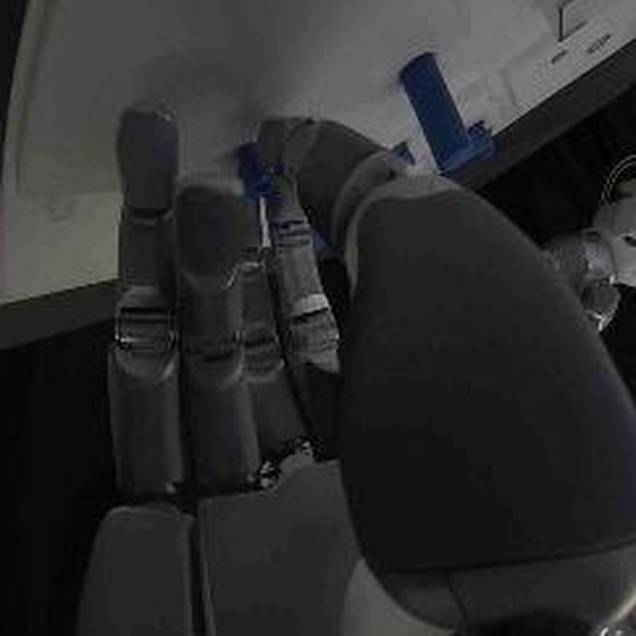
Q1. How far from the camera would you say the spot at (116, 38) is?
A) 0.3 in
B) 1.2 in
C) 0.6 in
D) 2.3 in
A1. D)

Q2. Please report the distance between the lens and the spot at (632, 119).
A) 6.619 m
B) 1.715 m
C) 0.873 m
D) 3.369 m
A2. C)

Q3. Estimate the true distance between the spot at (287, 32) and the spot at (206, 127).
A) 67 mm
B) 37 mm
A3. B)

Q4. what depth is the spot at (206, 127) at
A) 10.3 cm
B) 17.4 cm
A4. A)

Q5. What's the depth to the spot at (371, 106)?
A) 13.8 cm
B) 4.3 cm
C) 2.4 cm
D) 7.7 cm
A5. A)

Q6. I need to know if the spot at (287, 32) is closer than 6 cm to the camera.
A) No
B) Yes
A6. A)

